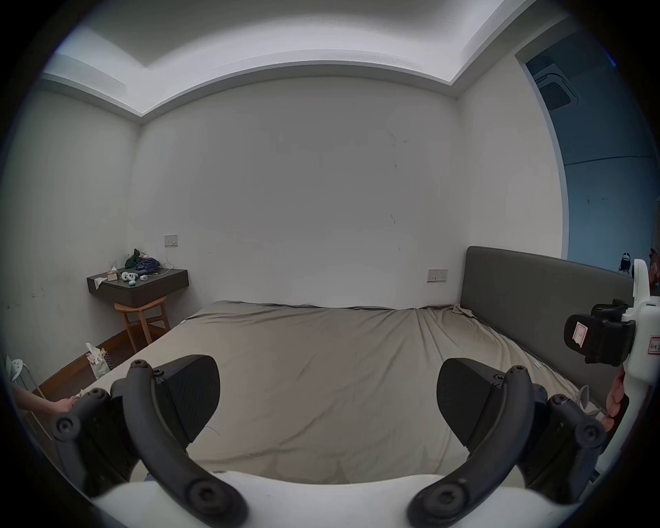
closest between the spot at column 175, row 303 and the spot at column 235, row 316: spot at column 235, row 316
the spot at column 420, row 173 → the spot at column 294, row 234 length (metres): 1.01
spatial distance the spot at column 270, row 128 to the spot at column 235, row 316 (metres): 1.36
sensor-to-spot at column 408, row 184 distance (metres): 1.24
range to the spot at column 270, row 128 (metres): 1.18
